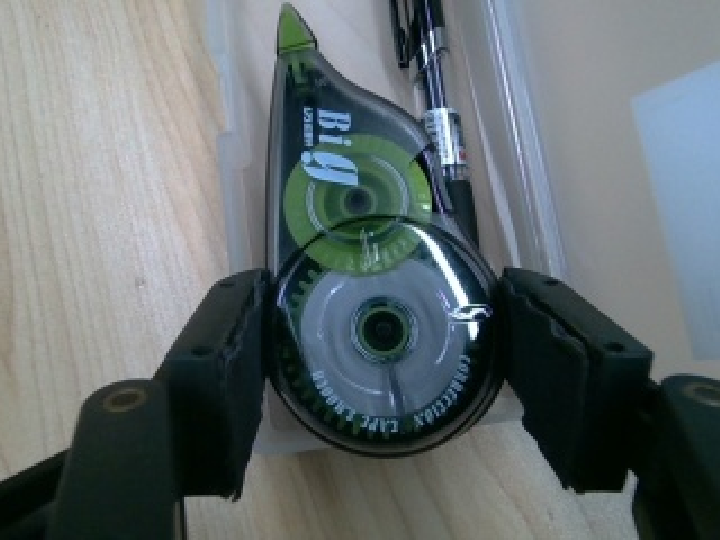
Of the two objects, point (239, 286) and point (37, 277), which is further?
point (37, 277)

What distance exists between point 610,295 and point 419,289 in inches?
2.91

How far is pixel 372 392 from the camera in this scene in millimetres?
85

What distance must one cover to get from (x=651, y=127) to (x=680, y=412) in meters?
0.105

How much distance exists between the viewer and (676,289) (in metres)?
0.135

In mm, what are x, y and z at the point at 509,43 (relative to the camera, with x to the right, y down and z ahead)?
(43, -66, 143)

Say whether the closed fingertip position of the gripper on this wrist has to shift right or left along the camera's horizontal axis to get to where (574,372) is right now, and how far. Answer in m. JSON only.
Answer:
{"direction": "right", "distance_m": 0.027}

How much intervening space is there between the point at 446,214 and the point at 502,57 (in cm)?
7.5

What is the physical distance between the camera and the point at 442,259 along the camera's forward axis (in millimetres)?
88

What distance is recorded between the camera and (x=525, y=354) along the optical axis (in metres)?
0.085

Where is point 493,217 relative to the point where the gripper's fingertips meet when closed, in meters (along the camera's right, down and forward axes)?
(0.032, -0.021, 0.022)

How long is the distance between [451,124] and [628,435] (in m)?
0.083

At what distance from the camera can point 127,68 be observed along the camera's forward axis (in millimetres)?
135

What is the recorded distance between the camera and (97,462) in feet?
0.172

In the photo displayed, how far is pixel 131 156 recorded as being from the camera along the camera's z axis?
13.1 cm

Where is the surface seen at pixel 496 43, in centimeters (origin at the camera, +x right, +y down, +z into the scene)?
(3.9, -6.6, 14.3)

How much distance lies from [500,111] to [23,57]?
136 mm

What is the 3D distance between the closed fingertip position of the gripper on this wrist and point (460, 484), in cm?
5.3

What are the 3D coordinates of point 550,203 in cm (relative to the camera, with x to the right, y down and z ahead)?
(5.2, -1.8, 13.6)

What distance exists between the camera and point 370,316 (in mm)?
86

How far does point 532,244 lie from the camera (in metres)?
0.134

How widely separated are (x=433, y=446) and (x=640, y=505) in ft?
0.101

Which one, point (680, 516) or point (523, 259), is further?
point (523, 259)

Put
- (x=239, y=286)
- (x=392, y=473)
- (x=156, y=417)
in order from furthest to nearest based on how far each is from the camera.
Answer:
(x=392, y=473), (x=239, y=286), (x=156, y=417)

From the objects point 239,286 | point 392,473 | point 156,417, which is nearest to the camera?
point 156,417

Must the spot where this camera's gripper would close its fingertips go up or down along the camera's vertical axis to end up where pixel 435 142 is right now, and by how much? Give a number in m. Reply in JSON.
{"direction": "up", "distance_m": 0.037}

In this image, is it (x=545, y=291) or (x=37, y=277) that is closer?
(x=545, y=291)
